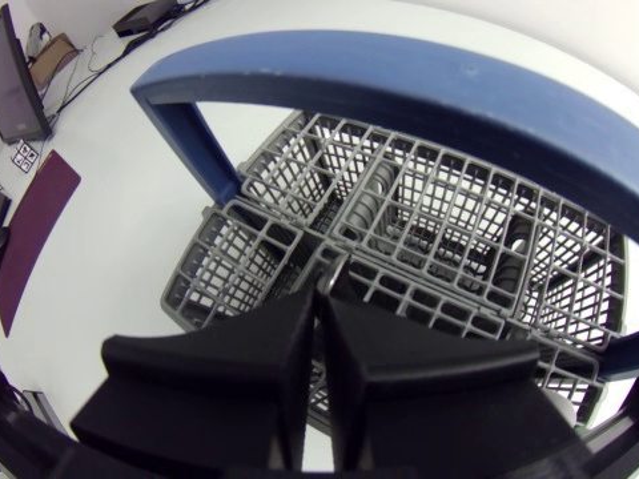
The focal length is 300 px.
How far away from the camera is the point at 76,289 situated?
11.99 inches

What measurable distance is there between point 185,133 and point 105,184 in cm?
37.5

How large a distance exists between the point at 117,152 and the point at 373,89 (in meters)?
0.494

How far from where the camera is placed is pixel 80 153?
1.385ft

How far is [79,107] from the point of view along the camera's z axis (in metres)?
0.515

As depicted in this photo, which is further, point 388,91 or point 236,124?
point 236,124

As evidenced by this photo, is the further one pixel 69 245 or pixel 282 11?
pixel 282 11

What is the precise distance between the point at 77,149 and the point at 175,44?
0.311 metres

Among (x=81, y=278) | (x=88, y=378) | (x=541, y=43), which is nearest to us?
(x=88, y=378)

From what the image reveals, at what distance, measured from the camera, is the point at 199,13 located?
0.566 metres

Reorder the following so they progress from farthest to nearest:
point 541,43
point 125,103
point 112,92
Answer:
point 112,92, point 125,103, point 541,43

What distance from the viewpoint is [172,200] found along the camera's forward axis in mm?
325

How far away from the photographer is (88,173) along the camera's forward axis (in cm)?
38.9

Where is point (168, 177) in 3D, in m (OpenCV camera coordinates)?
(-0.190, -0.075, 0.340)

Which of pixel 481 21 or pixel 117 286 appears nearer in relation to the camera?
pixel 117 286

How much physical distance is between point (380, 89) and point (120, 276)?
0.361 meters

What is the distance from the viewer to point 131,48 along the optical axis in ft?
1.854

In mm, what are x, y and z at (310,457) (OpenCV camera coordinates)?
(-7, 179, 201)

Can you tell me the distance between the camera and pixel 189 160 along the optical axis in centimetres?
11.8

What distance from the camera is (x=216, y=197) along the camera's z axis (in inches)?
5.97

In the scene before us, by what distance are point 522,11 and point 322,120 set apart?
19.59 inches

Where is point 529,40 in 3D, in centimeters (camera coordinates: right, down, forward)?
(36.6, -33.5, 34.1)

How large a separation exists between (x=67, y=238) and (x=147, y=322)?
234mm
